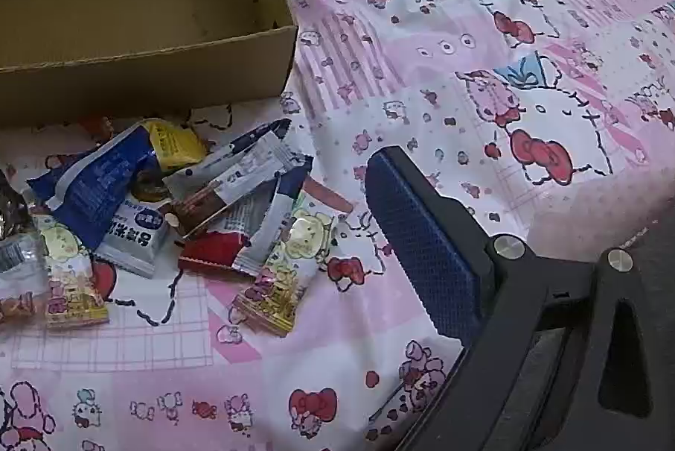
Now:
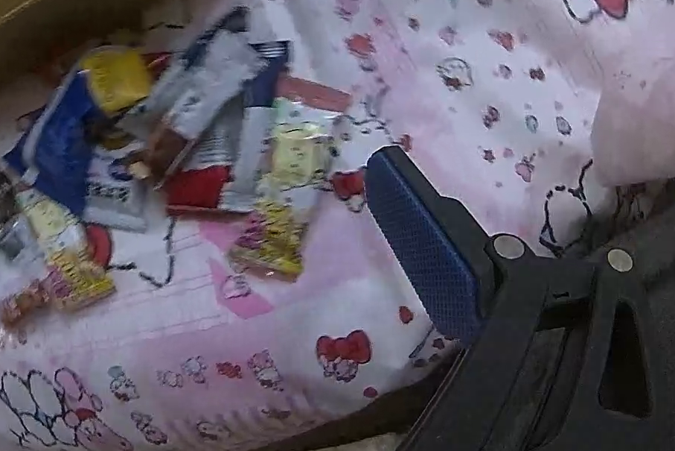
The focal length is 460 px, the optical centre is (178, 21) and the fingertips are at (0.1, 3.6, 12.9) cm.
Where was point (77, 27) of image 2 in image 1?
[128, 102]
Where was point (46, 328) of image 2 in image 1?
[20, 340]
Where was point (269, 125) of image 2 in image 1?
[289, 210]
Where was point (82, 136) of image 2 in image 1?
[128, 180]
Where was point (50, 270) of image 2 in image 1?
[51, 286]
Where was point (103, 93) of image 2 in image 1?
[161, 149]
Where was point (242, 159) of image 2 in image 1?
[261, 231]
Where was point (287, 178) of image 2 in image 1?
[298, 249]
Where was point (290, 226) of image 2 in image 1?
[293, 287]
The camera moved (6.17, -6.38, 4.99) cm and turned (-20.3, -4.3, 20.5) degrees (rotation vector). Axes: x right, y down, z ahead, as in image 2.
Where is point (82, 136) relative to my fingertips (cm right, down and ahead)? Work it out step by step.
Same point in image 1: (128, 180)
Lens distortion: small
Without the rotation = (128, 180) rotated by (20.3, 4.3, -20.5) degrees = (191, 15)
Disparity in y = 15 - 136 = -121 px
Pixels from centre = 15 - 21 = -6 px
Depth = (focal length × move down - pixels from centre × move ahead) / disparity = (460 × (-6.38) - (-6) × 4.99) / (-121) = (-2934.8 - (-29.94)) / (-121) = -2904.86 / (-121) = 24.0 cm
Right of the camera ≈ -5.2 cm
Down from the camera ≈ 6.2 cm
Offset = (right, down, depth) - fingertips = (-5.2, 6.2, 24.0) - (0.1, 3.6, 12.9) = (-5.3, 2.6, 11.1) cm
Between the fingers? no
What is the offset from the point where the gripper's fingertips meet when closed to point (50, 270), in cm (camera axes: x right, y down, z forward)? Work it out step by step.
Same point in image 1: (51, 286)
Lens distortion: large, but it has little effect on this depth
Without the rotation = (51, 286) rotated by (20.3, 4.3, -20.5) degrees = (161, 117)
Disparity in y = 117 - 270 = -153 px
Pixels from centre = 117 - 21 = 96 px
Depth = (focal length × move down - pixels from centre × move ahead) / disparity = (460 × (-6.38) - 96 × 4.99) / (-153) = (-2934.8 - 479.04) / (-153) = -3413.84 / (-153) = 22.3 cm
Right of the camera ≈ -7.1 cm
Down from the camera ≈ 13.9 cm
Offset = (right, down, depth) - fingertips = (-7.1, 13.9, 22.3) - (0.1, 3.6, 12.9) = (-7.2, 10.3, 9.4) cm
Between the fingers? no
